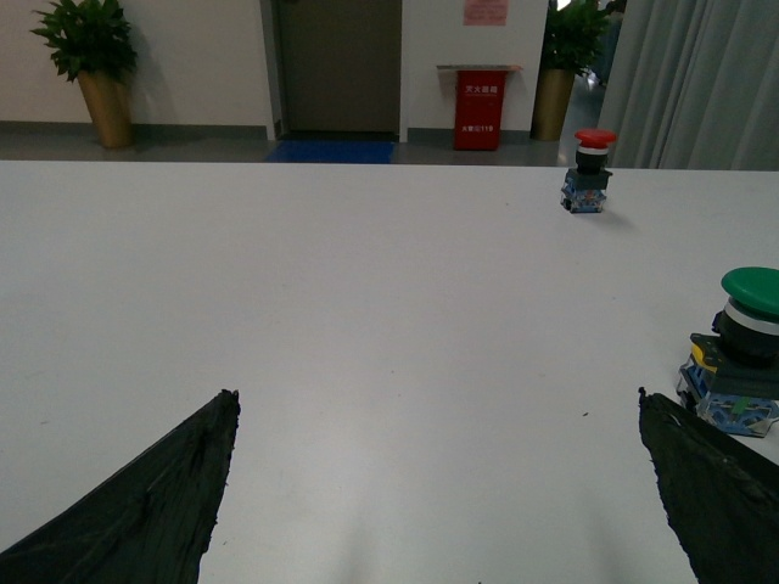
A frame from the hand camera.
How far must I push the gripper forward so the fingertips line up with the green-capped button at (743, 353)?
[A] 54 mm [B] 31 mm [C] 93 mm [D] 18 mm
C

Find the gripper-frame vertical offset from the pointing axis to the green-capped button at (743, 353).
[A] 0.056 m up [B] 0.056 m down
B

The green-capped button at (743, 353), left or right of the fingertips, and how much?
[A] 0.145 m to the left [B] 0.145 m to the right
B

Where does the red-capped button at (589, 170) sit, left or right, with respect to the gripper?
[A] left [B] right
B

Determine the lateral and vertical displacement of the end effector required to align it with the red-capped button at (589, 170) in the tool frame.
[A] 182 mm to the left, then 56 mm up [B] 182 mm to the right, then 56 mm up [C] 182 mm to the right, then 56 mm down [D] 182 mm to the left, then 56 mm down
C

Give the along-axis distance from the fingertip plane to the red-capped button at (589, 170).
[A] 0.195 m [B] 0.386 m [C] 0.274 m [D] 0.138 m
B

